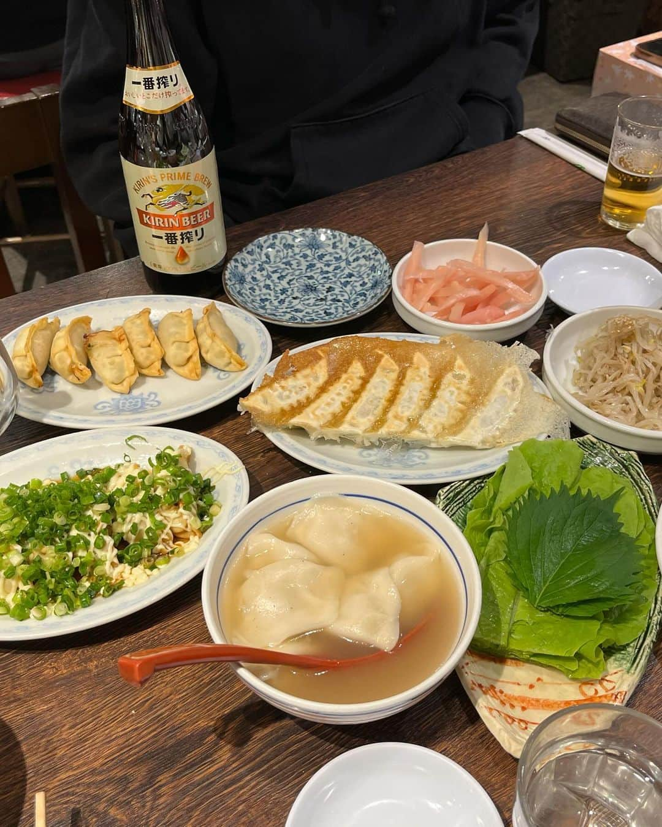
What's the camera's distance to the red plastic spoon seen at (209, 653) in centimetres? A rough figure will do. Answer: Roughly 50 centimeters from the viewpoint.
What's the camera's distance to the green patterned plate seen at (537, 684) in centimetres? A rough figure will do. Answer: Roughly 56 centimeters from the viewpoint.
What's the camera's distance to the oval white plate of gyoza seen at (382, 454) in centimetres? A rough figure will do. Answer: Roughly 73 centimeters from the viewpoint.
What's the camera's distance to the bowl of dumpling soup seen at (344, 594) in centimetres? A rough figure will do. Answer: Roughly 58 centimeters from the viewpoint.
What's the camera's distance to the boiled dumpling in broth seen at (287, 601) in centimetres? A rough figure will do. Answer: Roughly 56 centimeters from the viewpoint.
